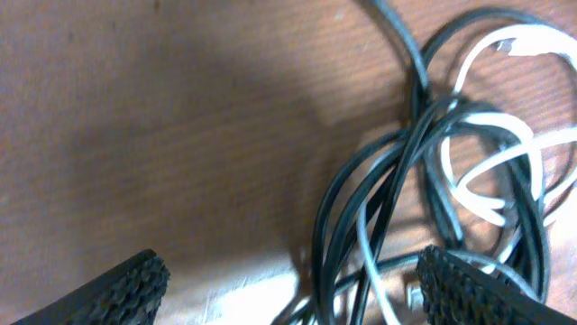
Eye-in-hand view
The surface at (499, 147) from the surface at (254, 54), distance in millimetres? 124 mm.
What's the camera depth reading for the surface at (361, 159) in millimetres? 124 mm.
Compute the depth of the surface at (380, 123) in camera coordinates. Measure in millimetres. 131 mm.
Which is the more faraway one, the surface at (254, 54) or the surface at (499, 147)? The surface at (499, 147).
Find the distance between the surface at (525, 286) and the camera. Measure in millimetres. 128 mm.
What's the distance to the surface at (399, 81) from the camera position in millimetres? 133 mm.
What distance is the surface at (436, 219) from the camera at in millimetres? 134 mm.
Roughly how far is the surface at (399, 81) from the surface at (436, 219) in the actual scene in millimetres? 65 mm.
